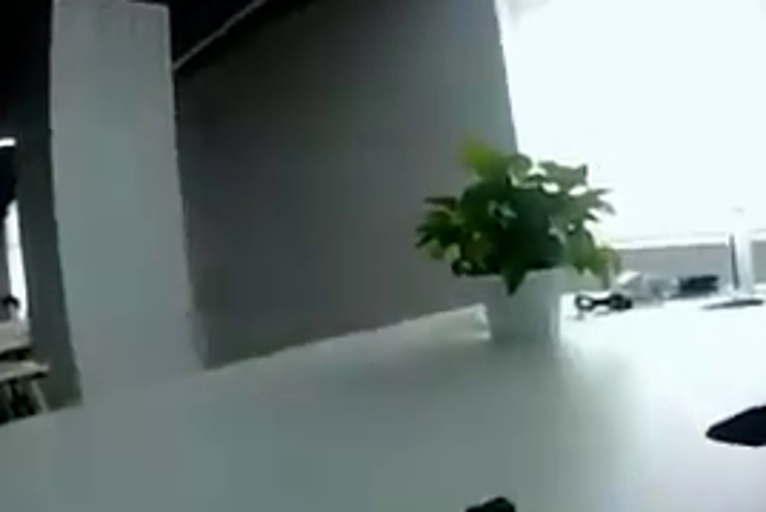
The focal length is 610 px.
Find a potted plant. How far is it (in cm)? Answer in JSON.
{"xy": [524, 213], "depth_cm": 102.2}
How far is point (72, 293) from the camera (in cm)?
261.9
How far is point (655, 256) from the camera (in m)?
2.224
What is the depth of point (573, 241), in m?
1.020
